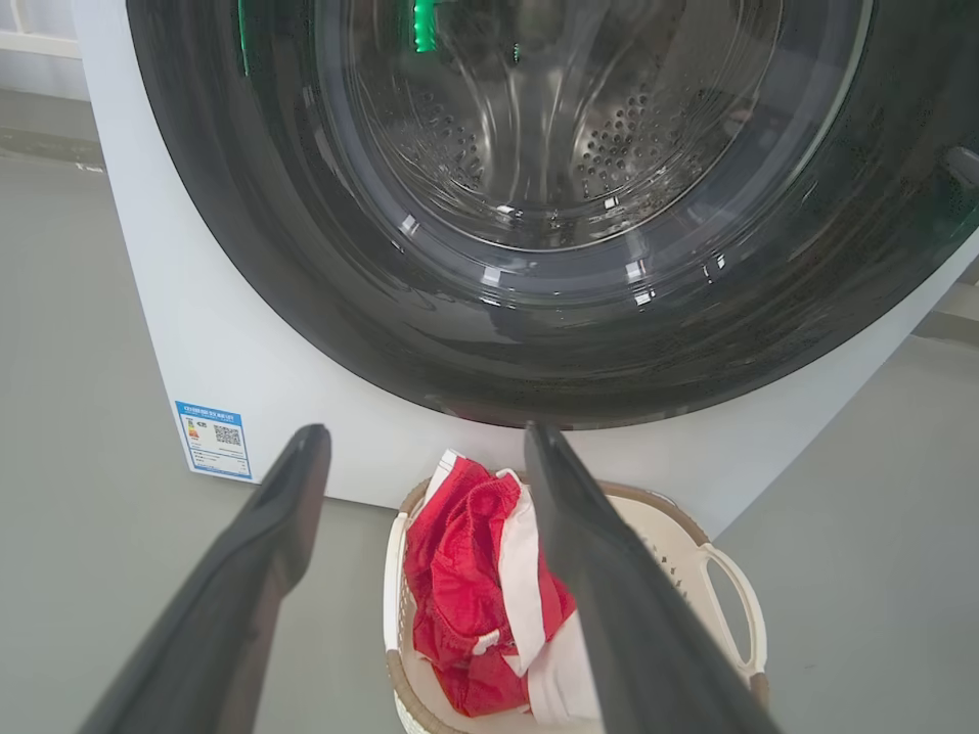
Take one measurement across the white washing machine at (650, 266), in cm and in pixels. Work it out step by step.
Actual size ~ 58.6 cm
Edges: (133, 266), (965, 266)
Size in the image = 965 - 133 = 832 px
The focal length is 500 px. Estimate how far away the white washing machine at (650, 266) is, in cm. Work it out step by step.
Depth = focal length * actual size / size in the image = 500 * 58.6 / 832 = 35.2 cm
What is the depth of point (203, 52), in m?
0.261
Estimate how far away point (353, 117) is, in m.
0.314
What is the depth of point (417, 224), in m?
0.356
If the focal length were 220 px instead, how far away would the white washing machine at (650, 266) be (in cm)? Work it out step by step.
Depth = focal length * actual size / size in the image = 220 * 58.6 / 832 = 15.5 cm
